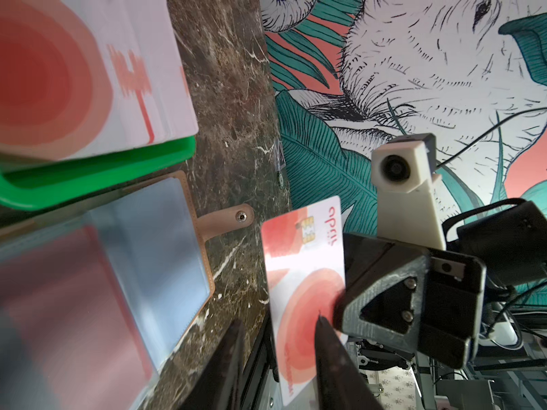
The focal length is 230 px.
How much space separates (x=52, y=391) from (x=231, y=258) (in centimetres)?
16.7

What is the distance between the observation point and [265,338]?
311 mm

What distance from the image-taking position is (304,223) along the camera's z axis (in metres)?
0.101

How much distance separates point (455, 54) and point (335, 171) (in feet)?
1.131

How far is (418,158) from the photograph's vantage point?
0.143 meters

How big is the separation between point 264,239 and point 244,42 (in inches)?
15.13

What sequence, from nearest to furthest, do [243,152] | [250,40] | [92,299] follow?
[92,299] < [243,152] < [250,40]

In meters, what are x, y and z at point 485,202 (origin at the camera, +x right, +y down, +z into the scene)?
(0.500, -0.005, 0.532)

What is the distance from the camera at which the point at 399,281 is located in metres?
0.147

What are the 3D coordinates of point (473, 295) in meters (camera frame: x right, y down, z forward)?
(0.119, 0.050, 0.136)

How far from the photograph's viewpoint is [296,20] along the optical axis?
557 mm

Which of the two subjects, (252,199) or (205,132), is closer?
(205,132)

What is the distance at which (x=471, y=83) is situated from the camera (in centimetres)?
48.9

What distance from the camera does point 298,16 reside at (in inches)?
21.80

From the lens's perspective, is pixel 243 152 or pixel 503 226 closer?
pixel 503 226

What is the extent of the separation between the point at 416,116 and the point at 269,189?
0.402m

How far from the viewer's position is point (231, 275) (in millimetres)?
247

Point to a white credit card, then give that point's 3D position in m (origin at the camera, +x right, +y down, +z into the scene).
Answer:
(301,284), at (0.013, 0.033, 0.102)

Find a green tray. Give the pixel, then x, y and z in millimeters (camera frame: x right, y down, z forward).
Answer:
(98,169), at (-64, -12, 84)
